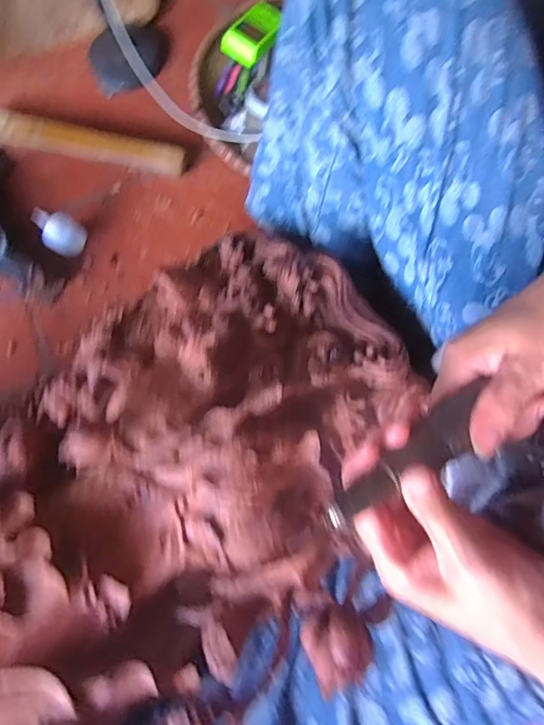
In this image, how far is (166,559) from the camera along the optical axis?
0.375 m

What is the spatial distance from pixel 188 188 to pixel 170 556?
18.05 inches

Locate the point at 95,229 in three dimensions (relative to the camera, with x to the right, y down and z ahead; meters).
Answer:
(-0.242, -0.186, 0.622)

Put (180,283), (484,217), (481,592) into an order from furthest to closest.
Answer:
(180,283), (484,217), (481,592)

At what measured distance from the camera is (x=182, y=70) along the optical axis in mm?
688

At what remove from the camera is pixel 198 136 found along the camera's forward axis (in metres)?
0.596

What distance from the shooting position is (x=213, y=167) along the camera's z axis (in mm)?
616

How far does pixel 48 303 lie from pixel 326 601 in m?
0.484

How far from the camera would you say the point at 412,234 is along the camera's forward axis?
1.204 feet

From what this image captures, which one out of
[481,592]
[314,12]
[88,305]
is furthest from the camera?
[88,305]

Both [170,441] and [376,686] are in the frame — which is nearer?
[170,441]

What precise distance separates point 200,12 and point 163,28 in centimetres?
7.6

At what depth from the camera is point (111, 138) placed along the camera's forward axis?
0.606 m

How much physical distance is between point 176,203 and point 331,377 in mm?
384

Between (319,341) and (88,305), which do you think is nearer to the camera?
(319,341)

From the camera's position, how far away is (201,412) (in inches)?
13.14

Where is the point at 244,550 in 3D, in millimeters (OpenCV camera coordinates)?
(-21, 133, 381)

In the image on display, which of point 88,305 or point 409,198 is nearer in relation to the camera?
point 409,198

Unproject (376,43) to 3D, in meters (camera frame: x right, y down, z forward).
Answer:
(0.070, -0.213, 0.283)

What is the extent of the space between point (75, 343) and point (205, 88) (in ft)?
1.293

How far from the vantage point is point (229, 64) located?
2.014ft

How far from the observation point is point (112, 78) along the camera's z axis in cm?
63.1
